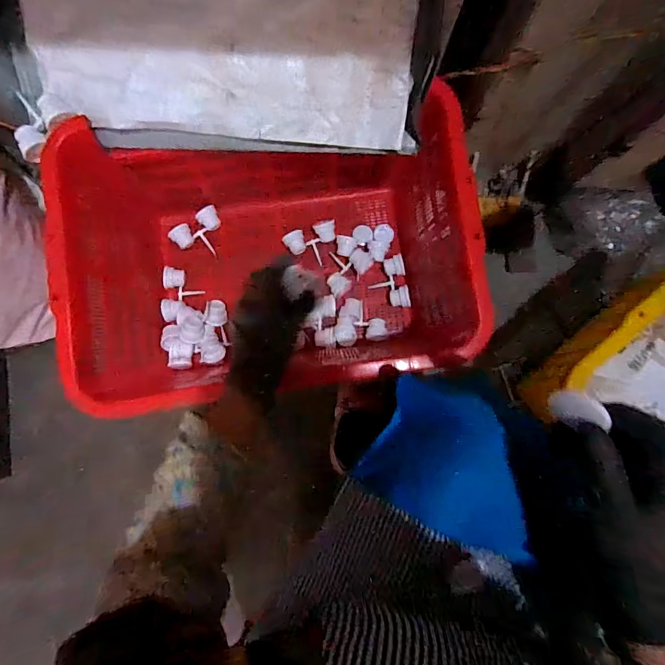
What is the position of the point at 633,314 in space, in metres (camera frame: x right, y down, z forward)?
(0.452, -0.027, 0.602)

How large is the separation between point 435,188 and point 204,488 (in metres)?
0.576

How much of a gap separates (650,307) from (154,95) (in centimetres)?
81.3

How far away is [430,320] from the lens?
767mm

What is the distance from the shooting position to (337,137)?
0.628m

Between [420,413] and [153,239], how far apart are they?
636mm

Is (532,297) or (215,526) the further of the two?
(532,297)

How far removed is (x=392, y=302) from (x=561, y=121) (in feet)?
1.458

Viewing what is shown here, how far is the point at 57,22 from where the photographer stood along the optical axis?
22.34 inches

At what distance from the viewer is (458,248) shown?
62.9cm

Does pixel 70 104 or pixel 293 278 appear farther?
pixel 70 104

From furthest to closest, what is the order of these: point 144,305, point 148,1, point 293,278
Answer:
1. point 144,305
2. point 148,1
3. point 293,278

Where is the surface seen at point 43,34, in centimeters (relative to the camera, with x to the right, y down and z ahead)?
(-41.1, -42.3, 57.1)

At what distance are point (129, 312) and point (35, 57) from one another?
15.68 inches

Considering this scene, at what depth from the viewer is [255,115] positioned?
62.7 cm

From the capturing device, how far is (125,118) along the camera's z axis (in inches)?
24.63

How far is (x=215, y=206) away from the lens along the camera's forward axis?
85.7 cm

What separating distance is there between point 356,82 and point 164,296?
0.543 m

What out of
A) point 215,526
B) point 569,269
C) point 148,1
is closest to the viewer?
point 215,526

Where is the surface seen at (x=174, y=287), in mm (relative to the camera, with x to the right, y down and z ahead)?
(-335, -96, 852)

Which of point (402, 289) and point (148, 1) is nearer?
point (148, 1)

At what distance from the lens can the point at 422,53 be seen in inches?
22.83

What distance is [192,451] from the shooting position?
382 mm
